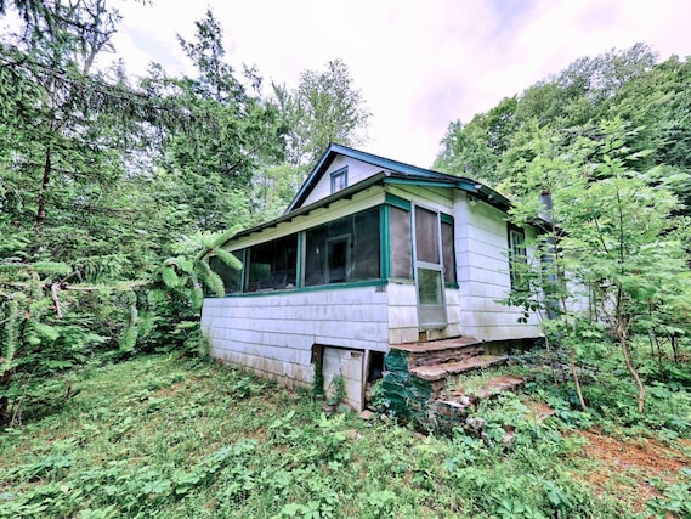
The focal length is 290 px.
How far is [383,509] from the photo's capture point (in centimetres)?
232

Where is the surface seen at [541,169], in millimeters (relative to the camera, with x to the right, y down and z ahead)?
(2779, -1273, 3951)

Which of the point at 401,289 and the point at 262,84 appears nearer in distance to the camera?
the point at 401,289

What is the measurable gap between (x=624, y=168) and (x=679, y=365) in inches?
144

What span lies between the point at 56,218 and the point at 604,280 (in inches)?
313

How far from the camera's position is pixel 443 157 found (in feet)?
70.0

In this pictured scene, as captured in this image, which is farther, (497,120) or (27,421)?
(497,120)

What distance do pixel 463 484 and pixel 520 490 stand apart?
444 millimetres

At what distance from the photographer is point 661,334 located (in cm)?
441

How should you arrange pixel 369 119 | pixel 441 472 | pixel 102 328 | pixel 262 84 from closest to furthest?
pixel 441 472 < pixel 102 328 < pixel 262 84 < pixel 369 119

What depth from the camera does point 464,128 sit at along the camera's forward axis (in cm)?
2105

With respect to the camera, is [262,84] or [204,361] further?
[262,84]

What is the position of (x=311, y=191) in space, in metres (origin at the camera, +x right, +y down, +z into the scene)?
(-1.00, -2.10, 8.93)

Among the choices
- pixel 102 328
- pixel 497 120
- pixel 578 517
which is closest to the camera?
pixel 578 517

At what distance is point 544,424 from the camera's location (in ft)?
10.2

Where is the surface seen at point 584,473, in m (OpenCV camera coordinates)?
(2.14, 1.90, 2.47)

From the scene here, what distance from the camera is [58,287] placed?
4.46 ft

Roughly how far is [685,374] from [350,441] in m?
5.10

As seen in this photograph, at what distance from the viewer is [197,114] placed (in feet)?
12.8

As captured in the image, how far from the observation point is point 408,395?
12.1 feet

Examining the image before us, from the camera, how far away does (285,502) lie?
102 inches

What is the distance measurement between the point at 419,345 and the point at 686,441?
9.40ft

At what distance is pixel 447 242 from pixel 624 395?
10.7 ft
